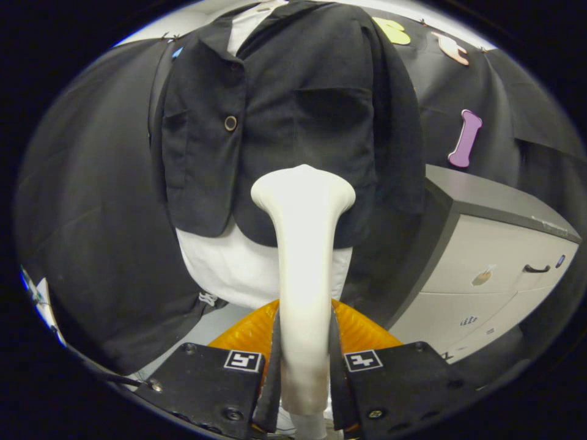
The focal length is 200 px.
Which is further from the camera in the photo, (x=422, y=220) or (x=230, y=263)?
(x=230, y=263)

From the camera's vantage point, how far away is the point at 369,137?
21.6cm

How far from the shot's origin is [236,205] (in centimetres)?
27.9

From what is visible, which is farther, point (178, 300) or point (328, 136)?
point (178, 300)

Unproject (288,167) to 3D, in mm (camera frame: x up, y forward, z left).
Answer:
(77, 244, 7)

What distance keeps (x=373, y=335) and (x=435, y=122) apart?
2.647ft

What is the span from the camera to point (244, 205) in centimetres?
27.5

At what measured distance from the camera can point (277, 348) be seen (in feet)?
0.246

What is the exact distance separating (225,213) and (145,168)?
30.61 inches

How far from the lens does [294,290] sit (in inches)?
4.61

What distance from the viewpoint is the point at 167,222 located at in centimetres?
89.6

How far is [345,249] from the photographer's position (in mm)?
266

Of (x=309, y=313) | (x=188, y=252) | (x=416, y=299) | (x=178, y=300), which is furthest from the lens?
(x=178, y=300)

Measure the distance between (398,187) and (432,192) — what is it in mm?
53

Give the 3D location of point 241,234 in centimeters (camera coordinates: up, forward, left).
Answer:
(-2.6, 29.3, 7.9)

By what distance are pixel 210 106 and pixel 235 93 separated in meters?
0.045

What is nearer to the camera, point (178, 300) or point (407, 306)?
point (407, 306)

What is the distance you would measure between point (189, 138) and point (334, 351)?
0.343 metres

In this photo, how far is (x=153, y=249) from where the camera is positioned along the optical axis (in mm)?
852

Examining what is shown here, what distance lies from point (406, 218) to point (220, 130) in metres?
0.329

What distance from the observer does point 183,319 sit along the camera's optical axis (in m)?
1.067

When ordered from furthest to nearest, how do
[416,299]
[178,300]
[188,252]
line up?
[178,300] > [188,252] > [416,299]

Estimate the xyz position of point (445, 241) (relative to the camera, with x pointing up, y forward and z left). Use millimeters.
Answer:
(-31, 196, -194)
